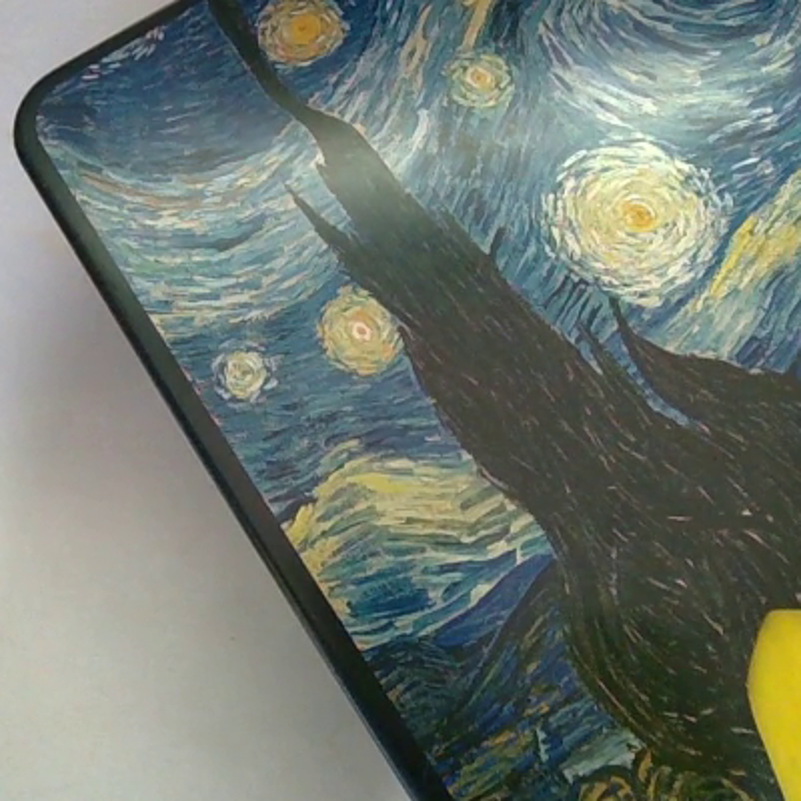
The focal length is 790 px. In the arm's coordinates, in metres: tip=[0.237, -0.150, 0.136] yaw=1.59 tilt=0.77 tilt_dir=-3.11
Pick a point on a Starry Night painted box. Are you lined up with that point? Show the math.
Starry Night painted box: pixel (601, 285)
Going straight down, the gripper lands at: (359, 640)
Gap right in the picture: about 0.043 m
Gap up in the picture: about 0.060 m
Picture right, in the arm's axes = (cos(yaw), sin(yaw)) = (cos(1.59), sin(1.59)) = (-0.019, 1.000)
Picture up, in the arm's axes = (-sin(yaw), cos(yaw)) = (-1.000, -0.019)
Move = gap right * picture right + gap up * picture up = 0.043 * (-0.019, 1.000) + 0.060 * (-1.000, -0.019) = (-0.061, 0.042) m
Target = tip + move = (0.237, -0.150) + (-0.061, 0.042) = (0.176, -0.108) m
Length of the move = sqrt((-0.061)^2 + 0.042^2) = 0.074 m
Lined up (within 0.02 m)? 0.074 >= 0.02, so no
